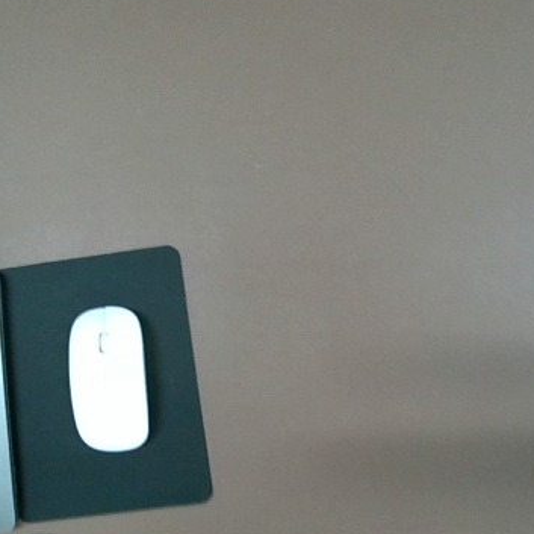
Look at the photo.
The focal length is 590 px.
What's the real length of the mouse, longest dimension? 11.4 cm
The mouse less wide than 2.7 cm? No
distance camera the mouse 46.0 cm
